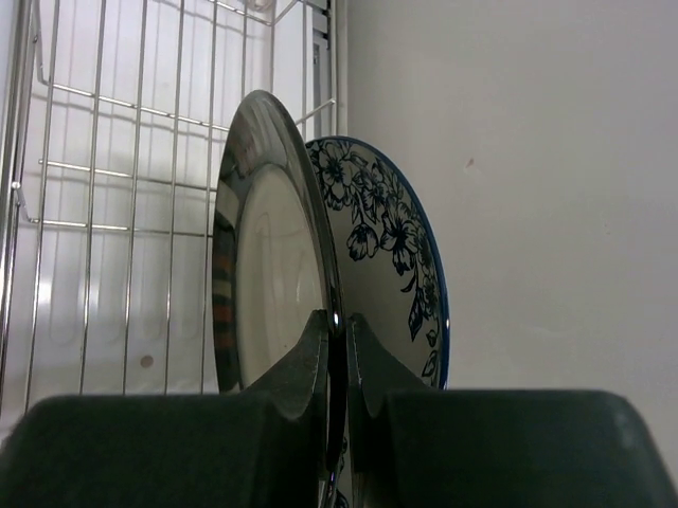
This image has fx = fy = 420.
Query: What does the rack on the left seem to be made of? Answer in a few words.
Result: Shiny metal wire
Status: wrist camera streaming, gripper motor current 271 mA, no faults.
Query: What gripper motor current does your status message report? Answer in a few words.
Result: 271 mA
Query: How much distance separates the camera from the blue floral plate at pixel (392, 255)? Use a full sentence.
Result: The scene depth at the blue floral plate at pixel (392, 255) is 0.191 meters.
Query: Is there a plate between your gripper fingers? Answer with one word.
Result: Yes
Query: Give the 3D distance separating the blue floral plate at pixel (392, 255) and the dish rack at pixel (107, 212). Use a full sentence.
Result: The straight-line distance between the blue floral plate at pixel (392, 255) and the dish rack at pixel (107, 212) is 0.232 meters.
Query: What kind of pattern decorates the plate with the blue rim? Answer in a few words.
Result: Dark blue flowers and leaves
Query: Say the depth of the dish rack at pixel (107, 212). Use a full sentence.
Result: From the viewpoint of this photo, the dish rack at pixel (107, 212) is 0.307 meters away.
